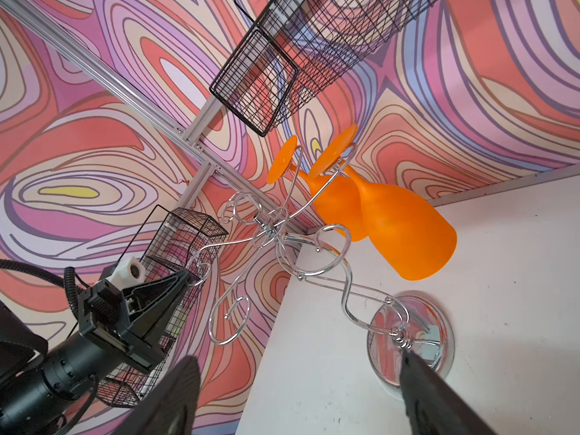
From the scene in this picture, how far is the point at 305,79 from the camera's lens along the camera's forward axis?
0.493m

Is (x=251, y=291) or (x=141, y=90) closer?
(x=141, y=90)

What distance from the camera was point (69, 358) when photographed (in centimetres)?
27.7

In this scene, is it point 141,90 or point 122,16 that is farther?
point 141,90

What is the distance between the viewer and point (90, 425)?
0.569 m

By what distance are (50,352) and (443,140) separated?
62.9 centimetres

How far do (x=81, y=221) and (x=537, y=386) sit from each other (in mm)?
835

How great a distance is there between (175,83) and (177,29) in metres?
0.129

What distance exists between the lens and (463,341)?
1.291 ft

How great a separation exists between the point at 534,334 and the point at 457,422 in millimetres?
401

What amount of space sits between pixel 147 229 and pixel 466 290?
69.5 centimetres

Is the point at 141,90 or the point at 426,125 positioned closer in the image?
the point at 426,125

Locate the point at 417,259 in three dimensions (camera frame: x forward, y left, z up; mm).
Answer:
(303, -145, -44)

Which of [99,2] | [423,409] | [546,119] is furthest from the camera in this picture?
[99,2]

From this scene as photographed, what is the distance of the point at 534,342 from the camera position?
0.334 metres

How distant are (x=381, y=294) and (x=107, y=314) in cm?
46.3

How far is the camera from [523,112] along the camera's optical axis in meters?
0.399

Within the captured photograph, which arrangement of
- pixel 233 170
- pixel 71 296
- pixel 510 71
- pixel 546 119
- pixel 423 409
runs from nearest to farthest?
pixel 423 409, pixel 71 296, pixel 510 71, pixel 546 119, pixel 233 170

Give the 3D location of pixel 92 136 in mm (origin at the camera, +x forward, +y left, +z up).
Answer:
(652, 470, 183)

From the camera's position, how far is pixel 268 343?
0.751m

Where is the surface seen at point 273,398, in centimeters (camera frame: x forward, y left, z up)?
(62.3, 3.6, -39.1)

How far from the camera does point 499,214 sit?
453 millimetres

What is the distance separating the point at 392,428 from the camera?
404mm
